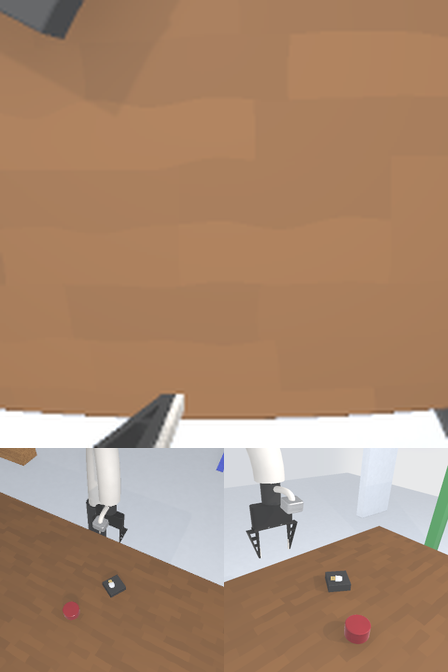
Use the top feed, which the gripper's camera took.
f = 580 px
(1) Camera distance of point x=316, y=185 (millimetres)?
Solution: 202
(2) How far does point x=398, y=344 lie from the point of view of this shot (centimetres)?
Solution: 21.1
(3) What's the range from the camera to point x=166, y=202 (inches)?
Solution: 8.2
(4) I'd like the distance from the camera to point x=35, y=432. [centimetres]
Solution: 126.1
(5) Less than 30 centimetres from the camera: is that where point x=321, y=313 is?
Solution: Yes.
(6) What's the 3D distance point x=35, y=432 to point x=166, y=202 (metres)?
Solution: 1.240
